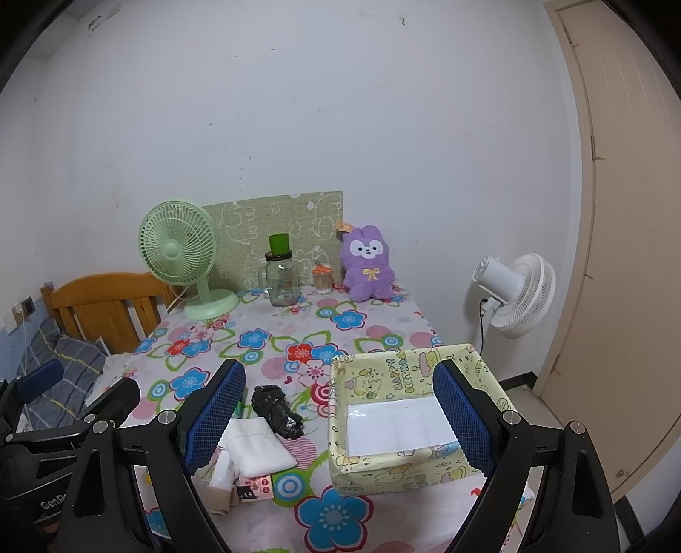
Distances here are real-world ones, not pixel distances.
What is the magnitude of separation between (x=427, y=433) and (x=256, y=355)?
0.35 metres

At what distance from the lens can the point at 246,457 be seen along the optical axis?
245mm

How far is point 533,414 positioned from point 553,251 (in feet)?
2.72

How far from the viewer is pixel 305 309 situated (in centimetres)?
67.2

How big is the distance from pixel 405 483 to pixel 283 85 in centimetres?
90.8

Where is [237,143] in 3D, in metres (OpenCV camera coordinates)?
(-0.293, -0.432, 0.637)

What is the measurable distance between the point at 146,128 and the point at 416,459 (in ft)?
3.44

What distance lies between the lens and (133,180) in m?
0.62

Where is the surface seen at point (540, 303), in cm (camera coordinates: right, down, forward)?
(56.7, 3.5, 57.6)

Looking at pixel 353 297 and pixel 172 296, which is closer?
pixel 353 297

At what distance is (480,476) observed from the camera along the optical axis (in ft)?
0.74

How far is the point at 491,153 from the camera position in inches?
26.96

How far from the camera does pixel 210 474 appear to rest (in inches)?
9.76

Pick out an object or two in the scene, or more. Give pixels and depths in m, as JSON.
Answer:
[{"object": "yellow box", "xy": [408, 424], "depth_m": 0.316}]

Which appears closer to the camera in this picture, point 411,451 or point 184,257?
point 411,451

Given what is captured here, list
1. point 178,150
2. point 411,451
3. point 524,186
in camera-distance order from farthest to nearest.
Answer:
point 524,186 > point 178,150 > point 411,451

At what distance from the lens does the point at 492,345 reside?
1.00 m

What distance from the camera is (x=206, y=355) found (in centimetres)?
49.4
